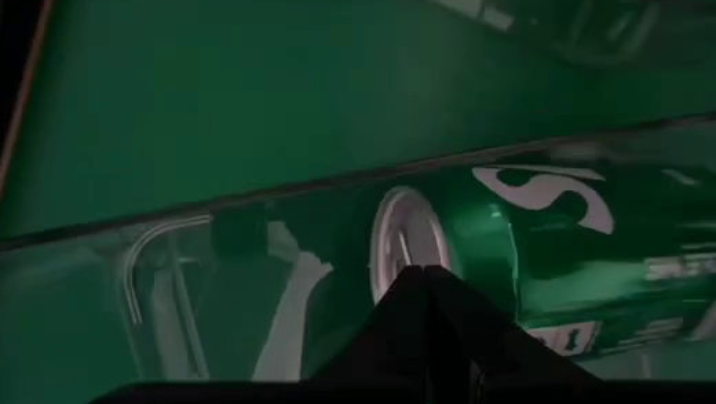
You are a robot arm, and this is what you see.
does the point at (364,304) exceed 3 in in distance from the camera
True or false?
Answer:
true
what is distance of the point at (450,148) to the camera
Answer in inches.
Answer:
around 7.5 in
Does the point at (309,192) sit beyond the 5 in mark from the camera? True or false?
Answer:
true
The point at (364,304) and the point at (422,14): distance, in inches?
Answer:
around 4.9 in
Can you estimate how far the point at (43,326) is from the point at (393,106), in inches?
Answer:
around 6.7 in
the camera and the point at (422,14) less than 10 in apart? True or false?
Answer:
true
Estimate the true distance between the point at (149,310) and the point at (309,192). Answer in inches.
Answer:
around 3.3 in
Find the depth of the point at (149,310). Answer in inches.
Answer:
around 7.5 in
